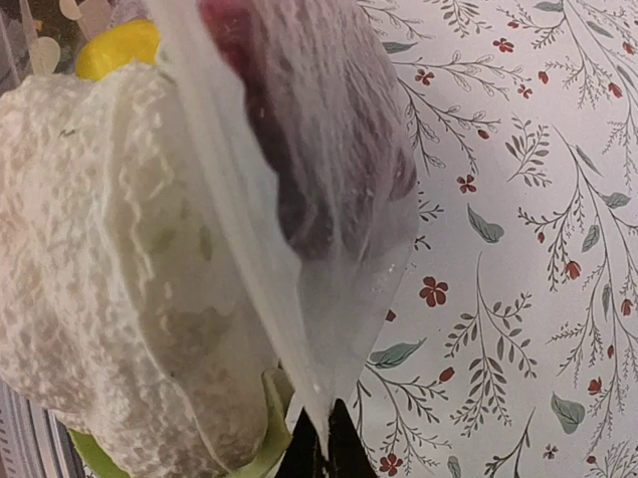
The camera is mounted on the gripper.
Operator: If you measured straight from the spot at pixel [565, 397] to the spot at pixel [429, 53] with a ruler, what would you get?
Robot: 250 mm.
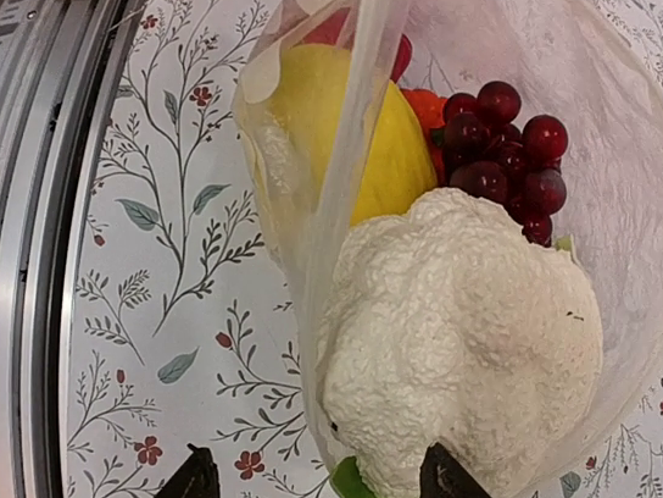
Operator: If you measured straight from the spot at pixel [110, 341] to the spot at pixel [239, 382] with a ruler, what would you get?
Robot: 85 mm.
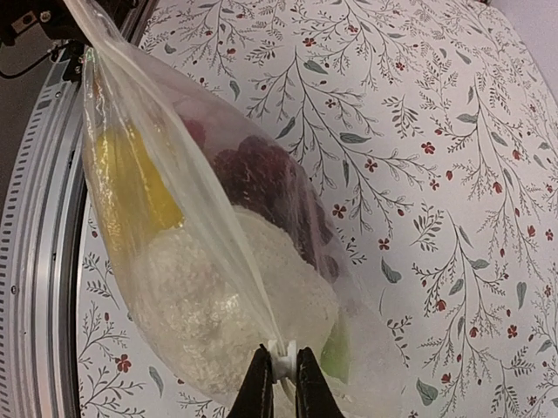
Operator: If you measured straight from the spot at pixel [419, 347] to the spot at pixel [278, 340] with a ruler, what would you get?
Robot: 228 mm.
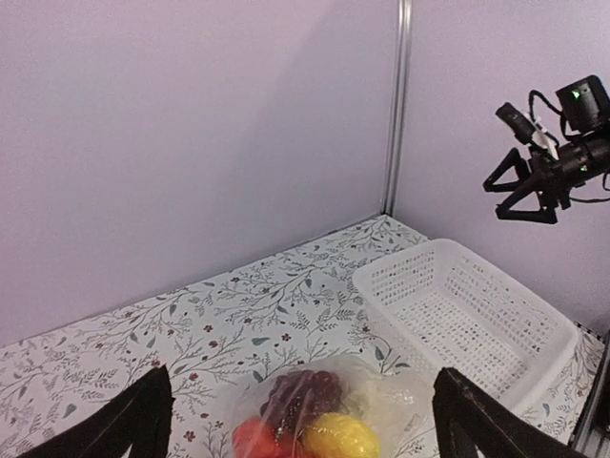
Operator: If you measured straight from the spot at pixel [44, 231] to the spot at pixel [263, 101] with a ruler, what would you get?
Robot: 483 mm.
